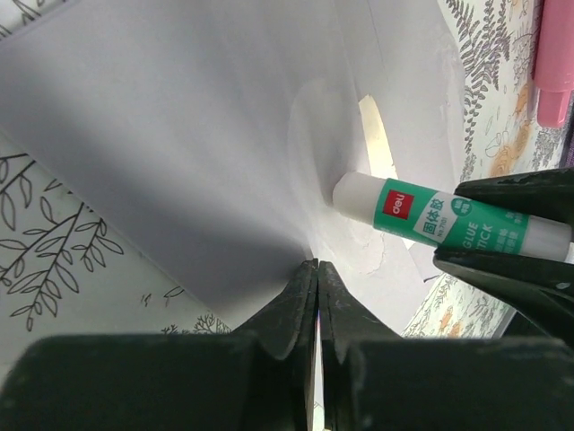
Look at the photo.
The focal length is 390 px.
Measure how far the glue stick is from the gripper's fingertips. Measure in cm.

4.7 cm

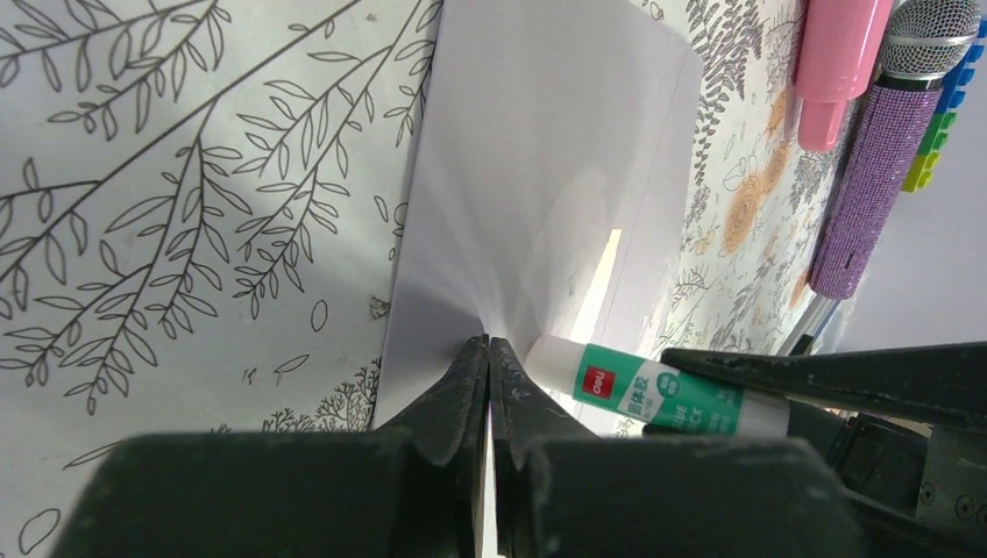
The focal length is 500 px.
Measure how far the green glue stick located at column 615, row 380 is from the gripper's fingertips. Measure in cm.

4.1 cm

